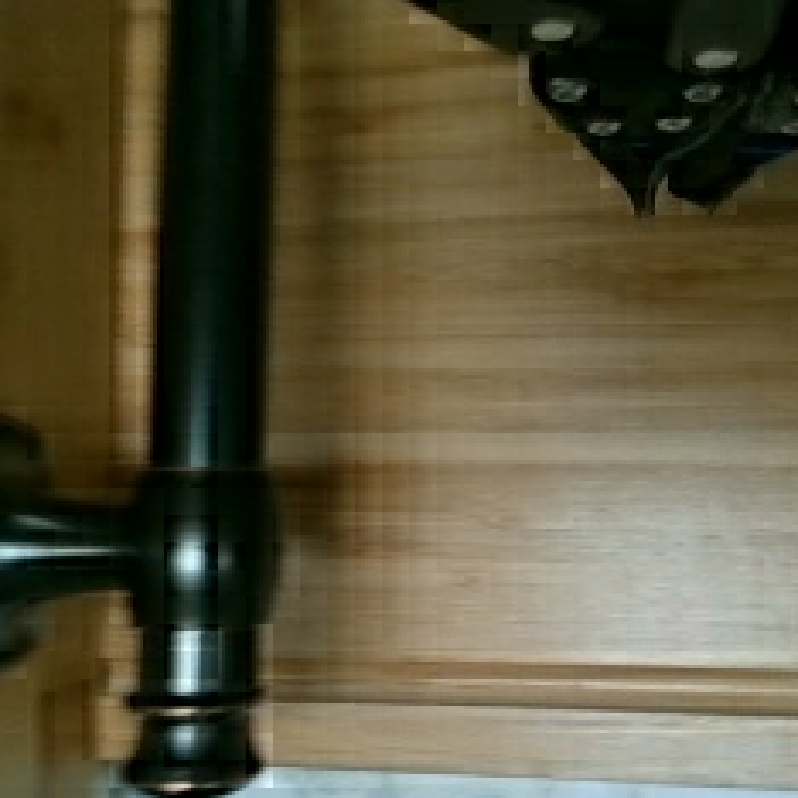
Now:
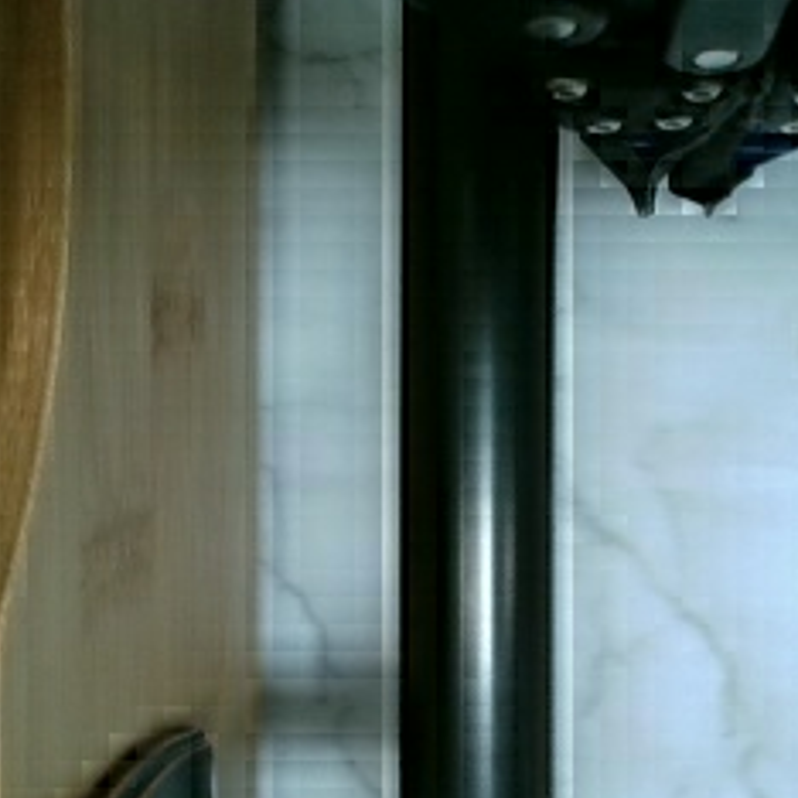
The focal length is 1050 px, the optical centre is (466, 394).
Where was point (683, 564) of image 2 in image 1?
out of view
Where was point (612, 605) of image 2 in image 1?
out of view
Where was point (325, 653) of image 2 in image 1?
out of view
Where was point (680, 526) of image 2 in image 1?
out of view
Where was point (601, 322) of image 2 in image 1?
out of view
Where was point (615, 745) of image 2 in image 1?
out of view
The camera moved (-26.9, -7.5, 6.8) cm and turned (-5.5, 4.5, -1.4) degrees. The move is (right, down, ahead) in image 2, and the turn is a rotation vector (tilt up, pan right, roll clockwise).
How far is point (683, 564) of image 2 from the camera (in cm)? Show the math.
Same point in image 1: out of view, so can't triangulate
Depth ~ 20.0 cm
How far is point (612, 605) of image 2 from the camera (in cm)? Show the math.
Same point in image 1: out of view, so can't triangulate
Depth ~ 20.1 cm
